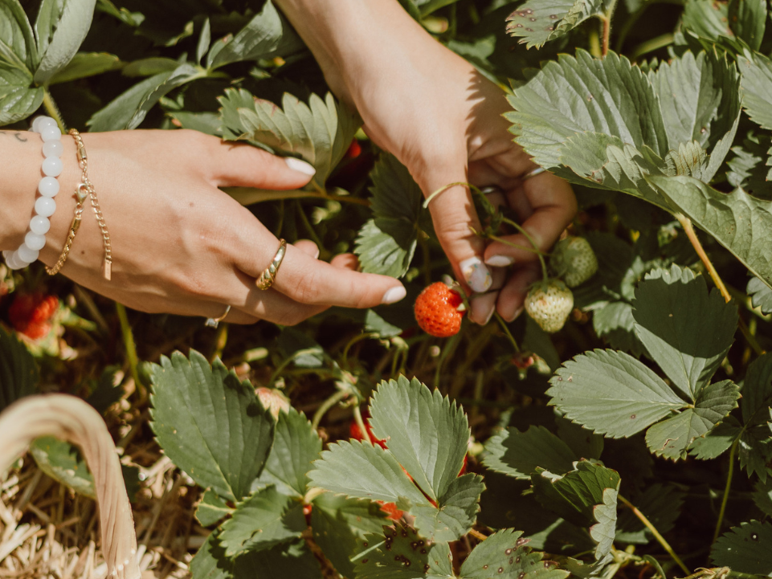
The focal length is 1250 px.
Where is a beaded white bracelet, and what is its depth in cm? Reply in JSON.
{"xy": [42, 195], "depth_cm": 54.8}
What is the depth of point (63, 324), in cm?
68.8
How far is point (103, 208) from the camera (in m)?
0.553
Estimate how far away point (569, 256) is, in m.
0.562
